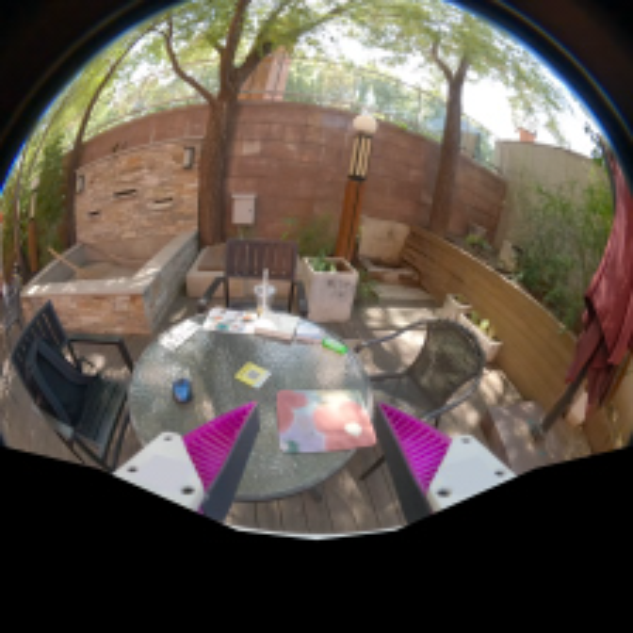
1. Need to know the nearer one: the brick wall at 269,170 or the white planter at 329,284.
The nearer one is the white planter.
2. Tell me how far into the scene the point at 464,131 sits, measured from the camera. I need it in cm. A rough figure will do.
292 centimetres or so.
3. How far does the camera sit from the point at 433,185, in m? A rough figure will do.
Around 3.50 metres.
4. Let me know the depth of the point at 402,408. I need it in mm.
Estimated at 1122 millimetres.
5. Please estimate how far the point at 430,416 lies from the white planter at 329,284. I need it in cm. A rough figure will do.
Roughly 152 centimetres in a straight line.
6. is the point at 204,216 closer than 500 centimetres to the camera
yep
